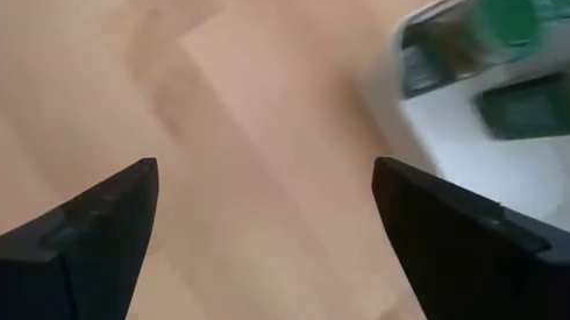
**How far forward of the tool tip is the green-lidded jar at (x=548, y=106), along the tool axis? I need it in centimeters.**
14.3 centimeters

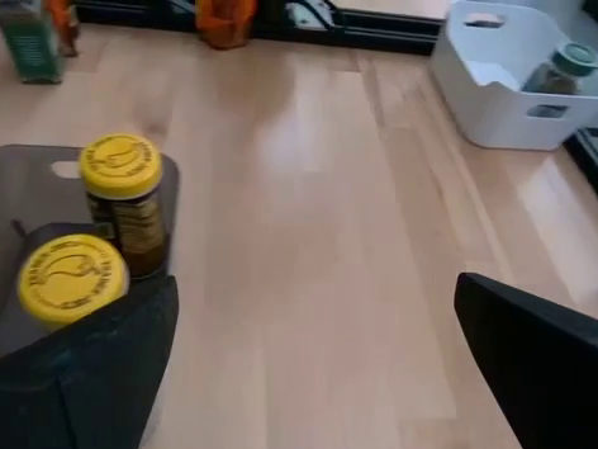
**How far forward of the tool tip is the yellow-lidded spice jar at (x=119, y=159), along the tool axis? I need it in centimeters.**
15.1 centimeters

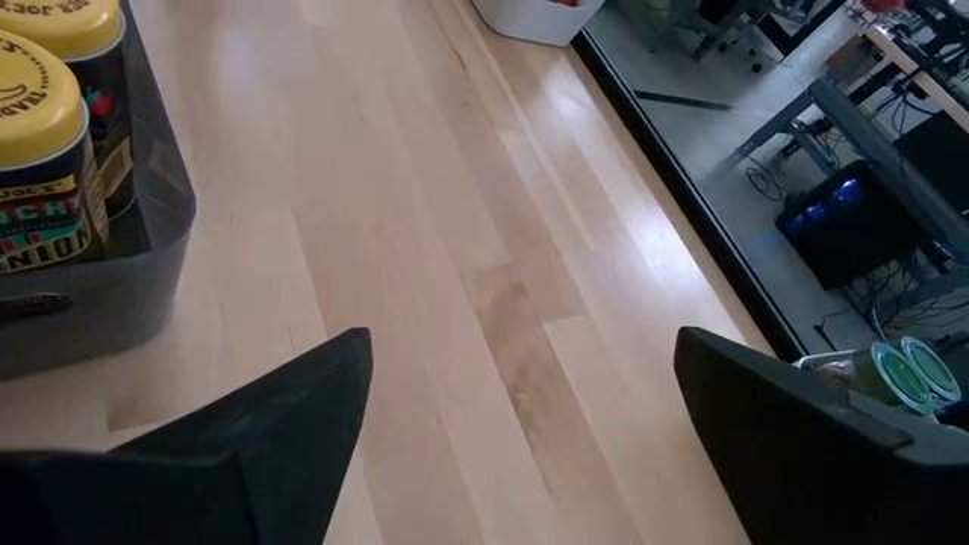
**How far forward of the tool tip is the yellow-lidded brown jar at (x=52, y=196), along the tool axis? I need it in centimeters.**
5.0 centimeters

